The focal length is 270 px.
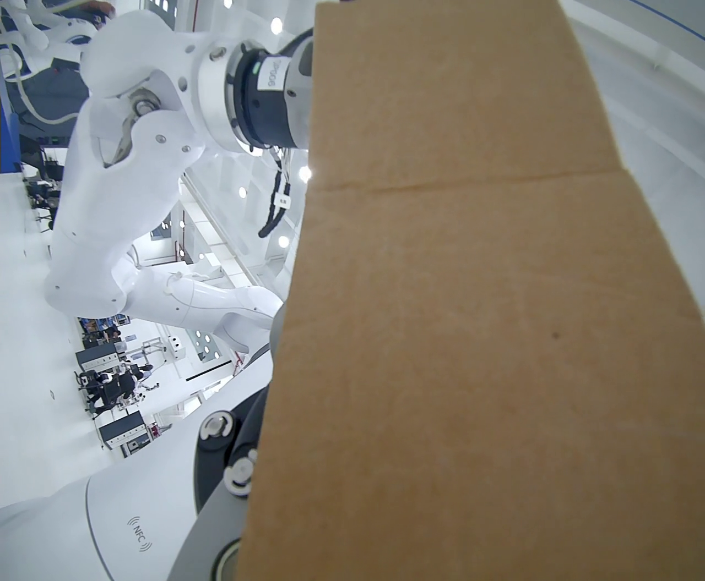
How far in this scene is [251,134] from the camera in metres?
0.178

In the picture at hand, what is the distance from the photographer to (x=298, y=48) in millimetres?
141

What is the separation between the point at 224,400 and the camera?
1.278 ft

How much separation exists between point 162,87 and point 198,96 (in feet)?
0.108

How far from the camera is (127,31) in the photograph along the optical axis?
0.146m

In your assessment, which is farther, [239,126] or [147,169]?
[147,169]

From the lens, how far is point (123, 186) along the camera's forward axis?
20.4 centimetres

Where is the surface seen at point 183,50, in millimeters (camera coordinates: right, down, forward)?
(-98, -151, 149)

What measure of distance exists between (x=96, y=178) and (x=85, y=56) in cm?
8.3

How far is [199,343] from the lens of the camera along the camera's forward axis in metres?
5.998

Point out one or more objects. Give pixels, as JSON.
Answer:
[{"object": "carton panel", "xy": [467, 329]}]

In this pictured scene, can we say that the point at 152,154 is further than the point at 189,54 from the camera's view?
Yes

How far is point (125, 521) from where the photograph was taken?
0.267 metres

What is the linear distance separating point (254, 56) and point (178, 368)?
6974 mm

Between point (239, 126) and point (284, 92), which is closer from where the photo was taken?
point (284, 92)

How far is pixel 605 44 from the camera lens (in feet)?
8.798

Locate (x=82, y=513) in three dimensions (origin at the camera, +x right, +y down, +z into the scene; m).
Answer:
(-0.295, 0.244, 0.261)

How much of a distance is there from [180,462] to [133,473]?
2.35 inches
